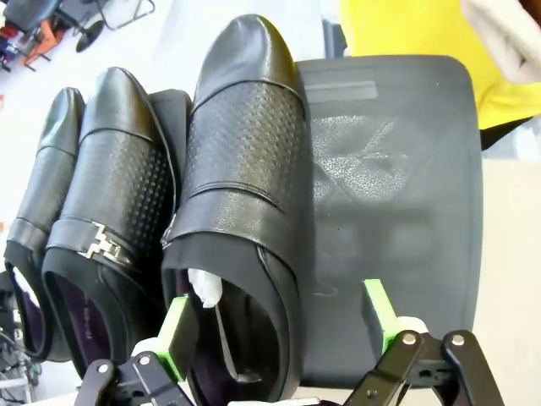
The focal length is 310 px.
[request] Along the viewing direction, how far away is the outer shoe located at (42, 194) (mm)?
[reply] 217 millimeters.
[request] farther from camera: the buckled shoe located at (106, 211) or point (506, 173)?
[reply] Point (506, 173).
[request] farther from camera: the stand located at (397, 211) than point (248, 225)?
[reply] Yes.
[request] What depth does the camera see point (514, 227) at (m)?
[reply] 0.246 meters.
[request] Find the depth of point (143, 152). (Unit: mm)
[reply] 211 millimeters.
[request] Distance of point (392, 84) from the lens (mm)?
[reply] 195 millimeters.
